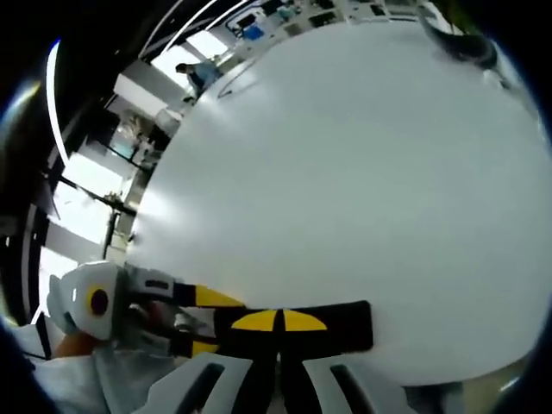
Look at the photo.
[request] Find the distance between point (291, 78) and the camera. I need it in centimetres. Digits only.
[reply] 30.6
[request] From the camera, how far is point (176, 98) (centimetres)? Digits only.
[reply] 304.8
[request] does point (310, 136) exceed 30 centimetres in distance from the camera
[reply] no
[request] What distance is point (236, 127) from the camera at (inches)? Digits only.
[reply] 13.0
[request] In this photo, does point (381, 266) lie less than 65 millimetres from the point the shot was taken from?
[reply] no
